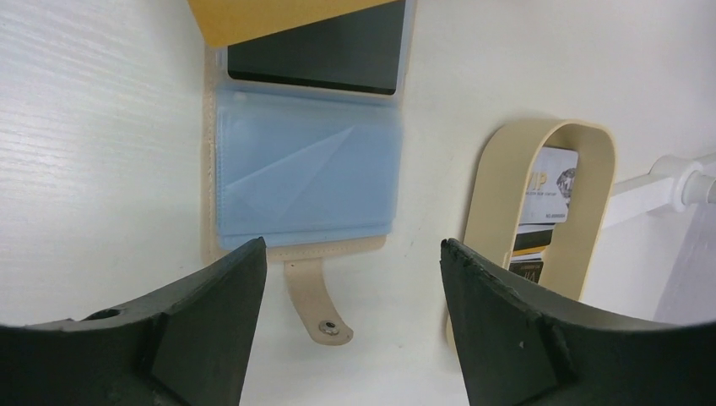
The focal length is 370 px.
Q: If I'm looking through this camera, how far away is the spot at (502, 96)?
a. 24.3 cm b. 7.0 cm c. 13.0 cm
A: a
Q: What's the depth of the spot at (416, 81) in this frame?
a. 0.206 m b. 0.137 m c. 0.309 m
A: a
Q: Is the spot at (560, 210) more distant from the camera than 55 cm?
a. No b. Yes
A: a
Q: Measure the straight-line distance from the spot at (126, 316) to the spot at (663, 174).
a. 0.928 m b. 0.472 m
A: b
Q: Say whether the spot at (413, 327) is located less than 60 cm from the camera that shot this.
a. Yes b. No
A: a
